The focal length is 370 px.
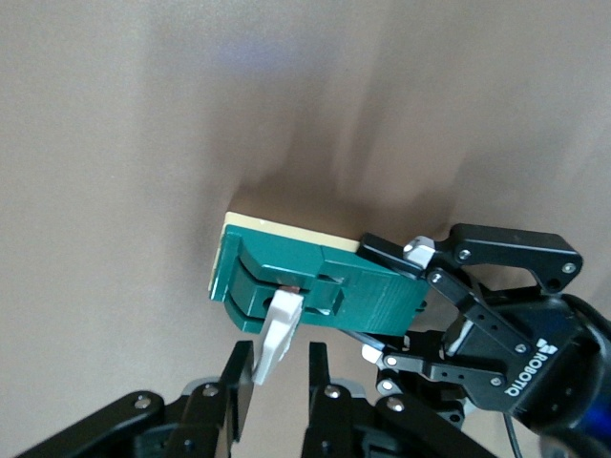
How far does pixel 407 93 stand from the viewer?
0.185m

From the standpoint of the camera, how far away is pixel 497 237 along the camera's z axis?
0.613ft

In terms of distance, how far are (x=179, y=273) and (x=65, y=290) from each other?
65 mm

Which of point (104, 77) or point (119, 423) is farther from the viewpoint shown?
point (104, 77)

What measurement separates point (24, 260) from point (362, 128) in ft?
0.642

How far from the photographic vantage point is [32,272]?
0.667 feet

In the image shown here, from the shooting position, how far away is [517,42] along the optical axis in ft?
0.592

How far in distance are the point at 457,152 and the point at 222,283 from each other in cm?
14.5

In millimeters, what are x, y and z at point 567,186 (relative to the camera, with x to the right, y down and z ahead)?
(155, -26, 219)

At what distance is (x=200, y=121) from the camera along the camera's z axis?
0.589 feet

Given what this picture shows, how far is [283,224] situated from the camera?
0.208 metres

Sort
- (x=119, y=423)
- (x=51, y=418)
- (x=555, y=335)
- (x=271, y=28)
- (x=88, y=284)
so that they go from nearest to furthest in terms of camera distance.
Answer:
(x=119, y=423) → (x=271, y=28) → (x=555, y=335) → (x=88, y=284) → (x=51, y=418)

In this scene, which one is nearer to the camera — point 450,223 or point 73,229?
point 73,229

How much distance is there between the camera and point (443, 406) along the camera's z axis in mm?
221

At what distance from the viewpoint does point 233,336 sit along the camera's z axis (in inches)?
9.39

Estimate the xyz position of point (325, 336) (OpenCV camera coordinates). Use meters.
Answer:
(0.011, 0.071, 0.248)

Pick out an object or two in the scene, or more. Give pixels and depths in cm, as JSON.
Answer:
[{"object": "switch", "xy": [315, 281], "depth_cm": 18.8}]

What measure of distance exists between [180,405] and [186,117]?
127 mm
